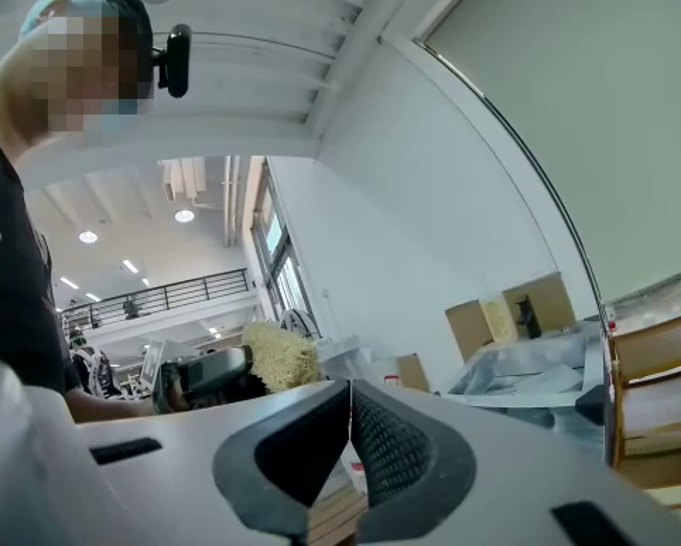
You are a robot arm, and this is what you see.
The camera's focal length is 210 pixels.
From the camera, how far is the surface at <495, 344>?
Answer: 0.77 m.
What's the distance to the surface at <156, 255> from the camera position?
Answer: 5.53 m.
For this image, determine the depth of the surface at <328, 318>.
Answer: 2.46 m.
Between the surface at <441, 265> and the surface at <225, 173>, which is at greater depth?
Answer: The surface at <225, 173>.
In three-dimensional space, how far apart are the surface at <441, 265> and the surface at <386, 102>?
Answer: 1.11 m.
Depth check: is the surface at <182, 294> in front of the surface at <386, 102> from the camera's point of view?
Answer: No.
